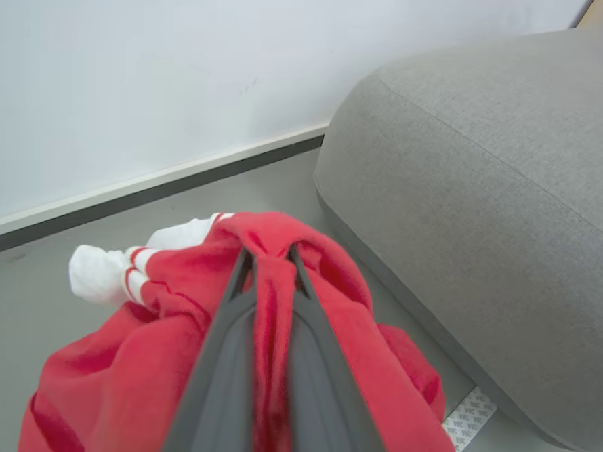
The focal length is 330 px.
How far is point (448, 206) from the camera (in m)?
0.398
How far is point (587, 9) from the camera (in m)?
1.144
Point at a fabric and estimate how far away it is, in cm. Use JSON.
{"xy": [503, 173], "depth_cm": 35.7}
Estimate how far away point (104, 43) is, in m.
0.454
